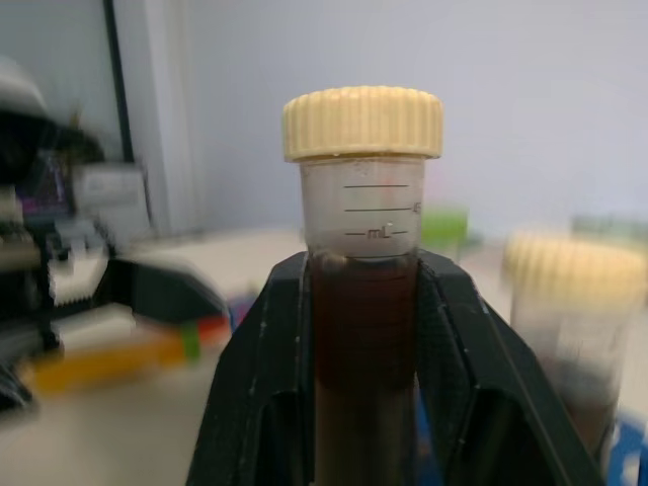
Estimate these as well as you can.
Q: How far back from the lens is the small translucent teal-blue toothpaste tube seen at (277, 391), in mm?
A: can't see any small translucent teal-blue toothpaste tube
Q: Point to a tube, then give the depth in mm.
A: (363, 294), 77 mm
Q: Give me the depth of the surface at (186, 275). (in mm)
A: 157 mm
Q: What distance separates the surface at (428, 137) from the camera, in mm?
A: 75 mm
